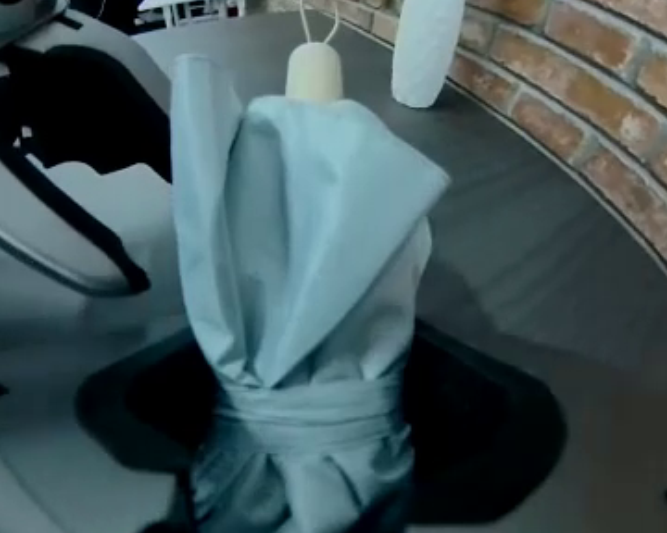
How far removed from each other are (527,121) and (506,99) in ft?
0.142

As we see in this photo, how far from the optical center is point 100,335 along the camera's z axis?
0.171 m

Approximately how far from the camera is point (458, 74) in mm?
349

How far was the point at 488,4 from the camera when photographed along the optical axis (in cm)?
24.1

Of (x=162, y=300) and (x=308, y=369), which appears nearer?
(x=308, y=369)

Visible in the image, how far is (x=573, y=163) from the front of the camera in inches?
10.66

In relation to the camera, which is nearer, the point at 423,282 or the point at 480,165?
the point at 423,282

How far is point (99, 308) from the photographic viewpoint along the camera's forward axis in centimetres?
18.0

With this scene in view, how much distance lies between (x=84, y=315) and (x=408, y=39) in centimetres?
42.8

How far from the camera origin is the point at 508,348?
0.188m

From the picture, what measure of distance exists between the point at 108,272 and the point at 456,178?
0.941ft

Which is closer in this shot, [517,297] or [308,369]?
[308,369]

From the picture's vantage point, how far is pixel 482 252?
22.4cm

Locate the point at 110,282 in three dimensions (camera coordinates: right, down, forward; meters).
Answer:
(-0.072, 0.009, 0.079)

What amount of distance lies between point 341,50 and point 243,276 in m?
0.537

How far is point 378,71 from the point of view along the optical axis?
378 mm

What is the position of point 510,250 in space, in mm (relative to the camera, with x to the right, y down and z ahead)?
(152, -7, 225)
